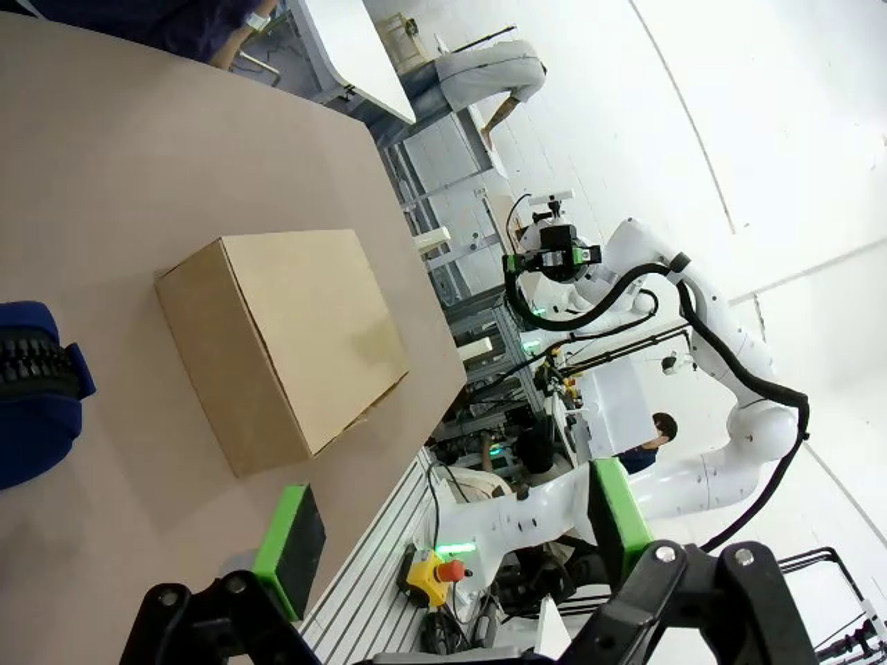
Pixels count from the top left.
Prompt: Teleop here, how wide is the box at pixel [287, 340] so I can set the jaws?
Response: Approximately 17.8 cm.

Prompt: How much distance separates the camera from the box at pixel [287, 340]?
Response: Approximately 38.4 cm.

